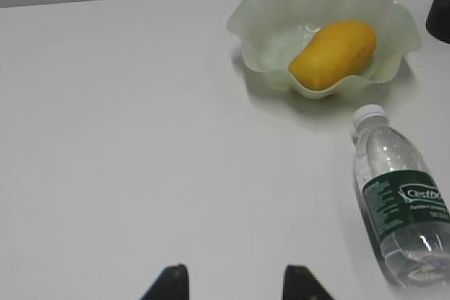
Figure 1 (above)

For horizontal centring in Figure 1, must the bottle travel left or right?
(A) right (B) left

(B)

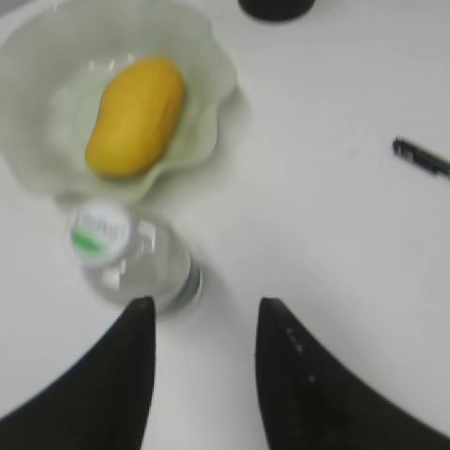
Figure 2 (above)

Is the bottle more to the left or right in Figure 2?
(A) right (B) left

(B)

